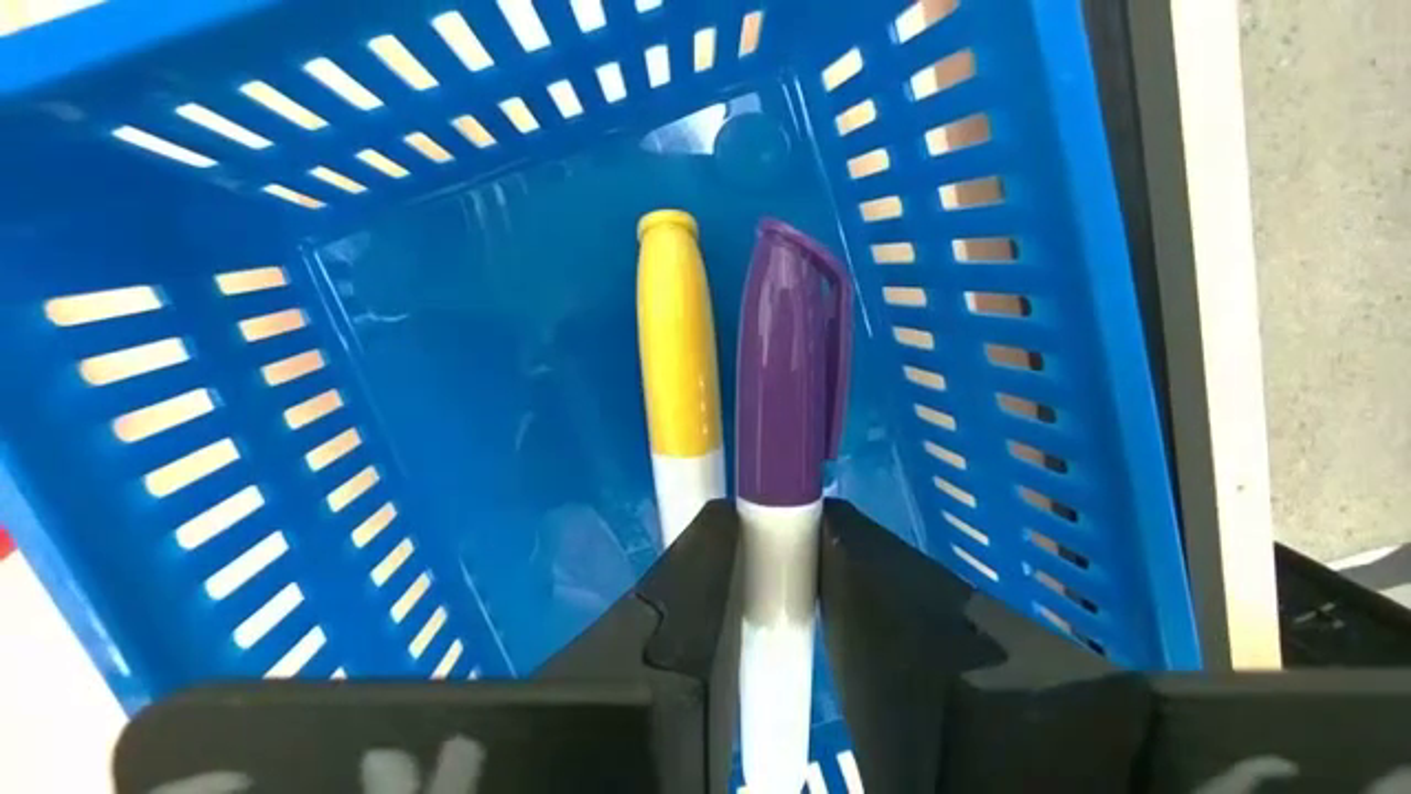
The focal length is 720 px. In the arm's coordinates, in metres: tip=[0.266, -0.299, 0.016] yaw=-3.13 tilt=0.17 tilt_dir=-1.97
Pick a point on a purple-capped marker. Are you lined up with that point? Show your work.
Purple-capped marker: pixel (783, 376)
Going straight down, the gripper lands at: (776, 522)
Error right in the picture: about -0.001 m
Error up in the picture: about 0.024 m
Picture right, in the arm's axes = (cos(yaw), sin(yaw)) = (cos(-3.13), sin(-3.13)) = (-1.000, -0.012)
Picture up, in the arm's axes = (-sin(yaw), cos(yaw)) = (0.012, -1.000)
Move = error right * picture right + error up * picture up = -0.001 * (-1.000, -0.012) + 0.024 * (0.012, -1.000) = (0.001, -0.024) m
Goal = tip + move = (0.266, -0.299) + (0.001, -0.024) = (0.267, -0.323) m
Length of the move = sqrt(0.001^2 + (-0.024)^2) = 0.024 m
Lined up (within 0.02 m)? 0.024 >= 0.02, so no
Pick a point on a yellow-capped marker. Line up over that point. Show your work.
Yellow-capped marker: pixel (677, 331)
Going straight down, the gripper lands at: (776, 522)
Error right in the picture: about -0.015 m
Error up in the picture: about 0.028 m
Picture right, in the arm's axes = (cos(yaw), sin(yaw)) = (cos(-3.13), sin(-3.13)) = (-1.000, -0.012)
Picture up, in the arm's axes = (-sin(yaw), cos(yaw)) = (0.012, -1.000)
Move = error right * picture right + error up * picture up = -0.015 * (-1.000, -0.012) + 0.028 * (0.012, -1.000) = (0.015, -0.028) m
Goal = tip + move = (0.266, -0.299) + (0.015, -0.028) = (0.281, -0.327) m
Length of the move = sqrt(0.015^2 + (-0.028)^2) = 0.032 m
Lined up before the move (within 0.02 m)? 0.032 >= 0.02, so no
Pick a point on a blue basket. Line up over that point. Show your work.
Blue basket: pixel (265, 287)
Going straight down, the gripper lands at: (776, 522)
Error right in the picture: about -0.078 m
Error up in the picture: about 0.035 m
Picture right, in the arm's axes = (cos(yaw), sin(yaw)) = (cos(-3.13), sin(-3.13)) = (-1.000, -0.012)
Picture up, in the arm's axes = (-sin(yaw), cos(yaw)) = (0.012, -1.000)
Move = error right * picture right + error up * picture up = -0.078 * (-1.000, -0.012) + 0.035 * (0.012, -1.000) = (0.078, -0.034) m
Goal = tip + move = (0.266, -0.299) + (0.078, -0.034) = (0.344, -0.333) m
Length of the move = sqrt(0.078^2 + (-0.034)^2) = 0.085 m
Lined up before the move (within 0.02 m)? 0.085 >= 0.02, so no
